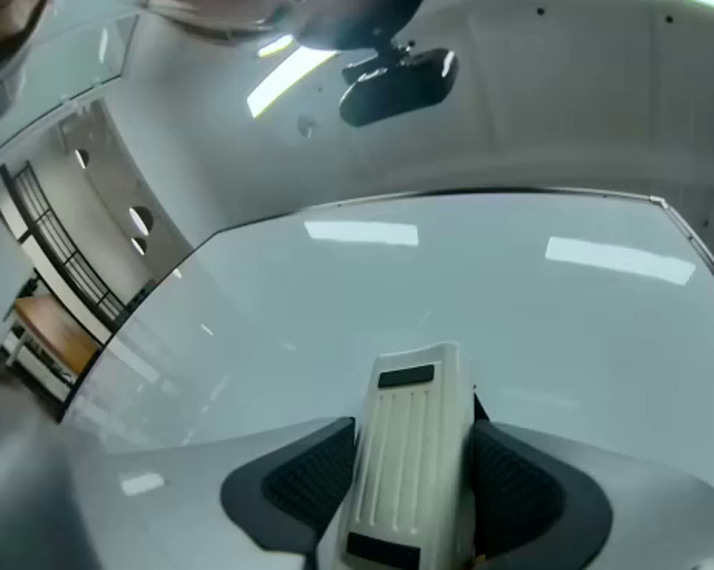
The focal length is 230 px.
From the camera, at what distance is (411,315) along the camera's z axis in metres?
0.174

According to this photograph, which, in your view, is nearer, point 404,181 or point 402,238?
point 402,238

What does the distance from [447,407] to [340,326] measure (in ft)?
0.414

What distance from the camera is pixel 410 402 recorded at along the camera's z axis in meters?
0.089

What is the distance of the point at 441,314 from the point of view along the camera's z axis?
6.41 inches

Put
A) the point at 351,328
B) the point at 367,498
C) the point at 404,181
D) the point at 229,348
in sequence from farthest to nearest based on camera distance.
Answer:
the point at 404,181, the point at 229,348, the point at 351,328, the point at 367,498

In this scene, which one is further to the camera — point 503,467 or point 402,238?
point 402,238

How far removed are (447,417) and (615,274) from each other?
0.614ft

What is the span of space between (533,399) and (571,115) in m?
1.672

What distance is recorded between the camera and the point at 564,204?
214 millimetres

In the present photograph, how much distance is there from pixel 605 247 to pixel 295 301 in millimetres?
317

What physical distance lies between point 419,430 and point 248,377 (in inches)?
6.58

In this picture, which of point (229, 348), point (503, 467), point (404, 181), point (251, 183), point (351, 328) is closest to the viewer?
point (503, 467)

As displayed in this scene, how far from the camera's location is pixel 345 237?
1.119 feet

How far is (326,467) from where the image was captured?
0.231ft

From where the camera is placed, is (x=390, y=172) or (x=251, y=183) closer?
(x=390, y=172)

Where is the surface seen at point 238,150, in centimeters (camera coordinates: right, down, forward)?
(-113.0, -123.3, 202.4)

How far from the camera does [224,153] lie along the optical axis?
2.097 metres

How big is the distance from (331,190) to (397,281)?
1.882 m

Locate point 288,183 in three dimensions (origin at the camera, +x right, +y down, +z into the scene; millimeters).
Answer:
(-620, -886, 2024)

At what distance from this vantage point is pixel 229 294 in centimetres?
35.0

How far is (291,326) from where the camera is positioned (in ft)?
0.732

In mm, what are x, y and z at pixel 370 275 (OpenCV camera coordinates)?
(13, -10, 239)
